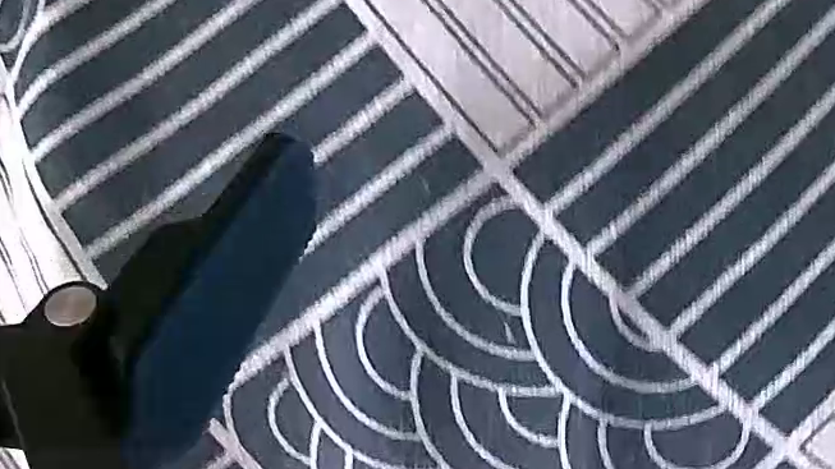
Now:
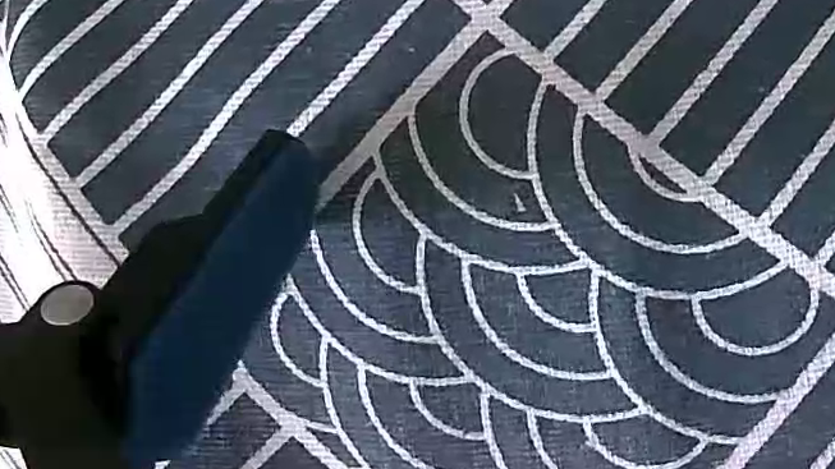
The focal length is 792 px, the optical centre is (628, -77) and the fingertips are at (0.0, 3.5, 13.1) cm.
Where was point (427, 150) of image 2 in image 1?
[431, 278]
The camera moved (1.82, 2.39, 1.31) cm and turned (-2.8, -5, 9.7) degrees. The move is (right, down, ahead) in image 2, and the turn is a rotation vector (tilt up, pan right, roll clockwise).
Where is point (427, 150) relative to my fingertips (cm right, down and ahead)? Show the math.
In image 1: (431, 278)
Lens distortion: large, but it mostly cancels out here
With the camera's turn undone = (431, 278) rotated by (2.8, 5, -9.7) degrees = (563, 249)
Shift in x = 563 − 427 = 136 px
Pixels from centre = 563 − 628 = -65 px
Depth = (focal length × move right − pixels from centre × move ahead) / shift = (792 × 1.82 − (-65) × 1.31) / 136 = (1441.44 − (-85.15)) / 136 = 1526.59 / 136 = 11.2 cm
Right of the camera ≈ -3.0 cm
Down from the camera ≈ 3.4 cm
Offset = (right, down, depth) − fingertips = (-3.0, 3.4, 11.2) − (0.0, 3.5, 13.1) = (-3.0, -0.1, -1.9) cm
Between the fingers? maybe
